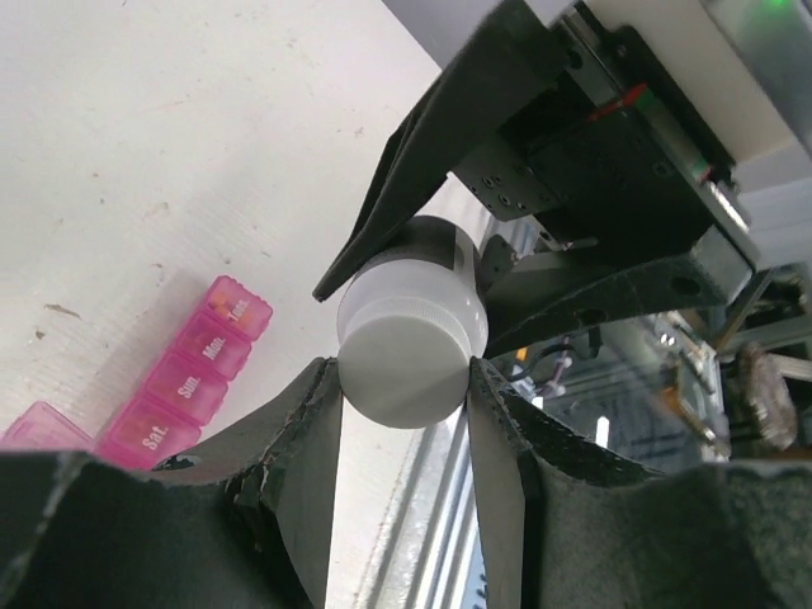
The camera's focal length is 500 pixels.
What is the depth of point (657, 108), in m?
0.124
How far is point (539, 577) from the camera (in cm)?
6.6
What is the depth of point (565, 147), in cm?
14.7
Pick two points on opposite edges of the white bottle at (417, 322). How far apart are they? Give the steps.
Actual span ≈ 4.7 cm
Edge pixels: (338, 322), (486, 322)
Apparent span = 486 - 338 = 148 px
